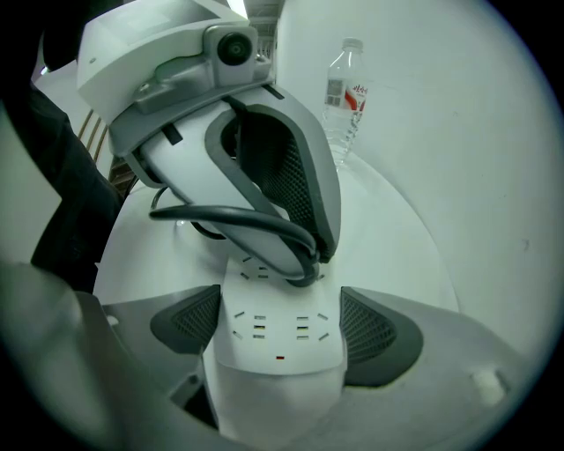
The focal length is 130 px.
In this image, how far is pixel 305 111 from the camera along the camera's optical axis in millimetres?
89

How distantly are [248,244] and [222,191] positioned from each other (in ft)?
0.102

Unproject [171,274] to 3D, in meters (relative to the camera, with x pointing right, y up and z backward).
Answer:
(-0.129, -0.061, -0.124)

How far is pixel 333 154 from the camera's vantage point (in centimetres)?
22.2

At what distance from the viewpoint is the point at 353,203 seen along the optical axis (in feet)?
0.598

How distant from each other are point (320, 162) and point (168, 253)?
19.7 cm

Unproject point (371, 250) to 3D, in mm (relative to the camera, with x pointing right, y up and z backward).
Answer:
(107, -34, -139)

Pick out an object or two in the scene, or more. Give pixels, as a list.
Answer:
- power strip [278,339]
- cord [230,218]

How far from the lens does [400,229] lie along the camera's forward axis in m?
0.155

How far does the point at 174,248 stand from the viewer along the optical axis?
14.3 centimetres

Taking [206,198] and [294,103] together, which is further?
[294,103]

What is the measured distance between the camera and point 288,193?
0.097 meters

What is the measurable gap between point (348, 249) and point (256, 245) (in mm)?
116

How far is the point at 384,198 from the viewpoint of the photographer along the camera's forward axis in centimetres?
19.1

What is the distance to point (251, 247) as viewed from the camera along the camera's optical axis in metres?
0.071

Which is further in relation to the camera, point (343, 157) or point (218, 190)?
point (343, 157)

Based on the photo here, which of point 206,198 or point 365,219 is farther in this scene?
point 365,219
